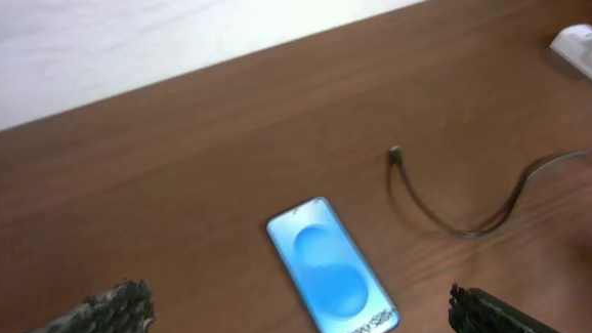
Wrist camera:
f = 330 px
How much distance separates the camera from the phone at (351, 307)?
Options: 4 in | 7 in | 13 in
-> 13 in
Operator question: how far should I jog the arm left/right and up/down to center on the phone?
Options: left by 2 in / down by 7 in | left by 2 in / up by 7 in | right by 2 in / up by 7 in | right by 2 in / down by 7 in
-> right by 2 in / down by 7 in
